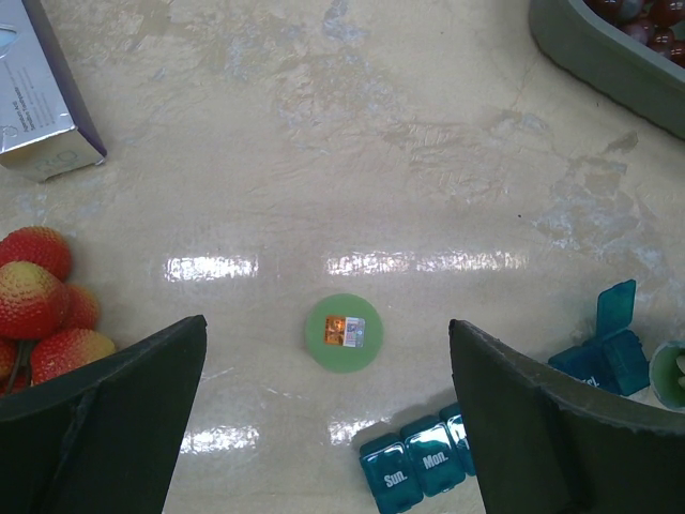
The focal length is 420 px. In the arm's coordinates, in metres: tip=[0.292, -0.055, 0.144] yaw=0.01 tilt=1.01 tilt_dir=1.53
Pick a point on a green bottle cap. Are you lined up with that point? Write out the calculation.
Green bottle cap: at (344, 329)
Where the gripper would land if lowered straight down: (319, 329)
Gap right in the image ~ 0.015 m
Gap up in the image ~ 0.000 m
Image right, in the arm's axes = (cos(yaw), sin(yaw)) = (cos(0.01), sin(0.01)) = (1.000, 0.010)
Image up, in the arm's axes = (-sin(yaw), cos(yaw)) = (-0.010, 1.000)
Move = gap right * image right + gap up * image up = 0.015 * (1.000, 0.010) + 0.000 * (-0.010, 1.000) = (0.015, 0.000) m
New position = tip + move = (0.292, -0.055) + (0.015, 0.000) = (0.307, -0.055) m
Length of the move = sqrt(0.015**2 + 0.000**2) = 0.015 m
Lined up (within 0.02 m)? 0.015 < 0.02, so yes
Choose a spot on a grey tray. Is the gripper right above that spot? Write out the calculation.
Grey tray: at (632, 74)
Where the gripper would land if lowered straight down: (319, 329)
Gap right in the image ~ 0.208 m
Gap up in the image ~ 0.169 m
Image right, in the arm's axes = (cos(yaw), sin(yaw)) = (cos(0.01), sin(0.01)) = (1.000, 0.010)
Image up, in the arm's axes = (-sin(yaw), cos(yaw)) = (-0.010, 1.000)
Move = gap right * image right + gap up * image up = 0.208 * (1.000, 0.010) + 0.169 * (-0.010, 1.000) = (0.206, 0.171) m
New position = tip + move = (0.292, -0.055) + (0.206, 0.171) = (0.498, 0.116) m
Length of the move = sqrt(0.206**2 + 0.171**2) = 0.268 m
Lined up (within 0.02 m)? 0.268 >= 0.02, so no
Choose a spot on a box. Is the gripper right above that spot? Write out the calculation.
Box: at (48, 134)
Where the gripper would land if lowered straight down: (319, 329)
Gap right in the image ~ -0.155 m
Gap up in the image ~ 0.108 m
Image right, in the arm's axes = (cos(yaw), sin(yaw)) = (cos(0.01), sin(0.01)) = (1.000, 0.010)
Image up, in the arm's axes = (-sin(yaw), cos(yaw)) = (-0.010, 1.000)
Move = gap right * image right + gap up * image up = -0.155 * (1.000, 0.010) + 0.108 * (-0.010, 1.000) = (-0.156, 0.106) m
New position = tip + move = (0.292, -0.055) + (-0.156, 0.106) = (0.136, 0.051) m
Length of the move = sqrt((-0.156)**2 + 0.106**2) = 0.189 m
Lined up (within 0.02 m)? 0.189 >= 0.02, so no
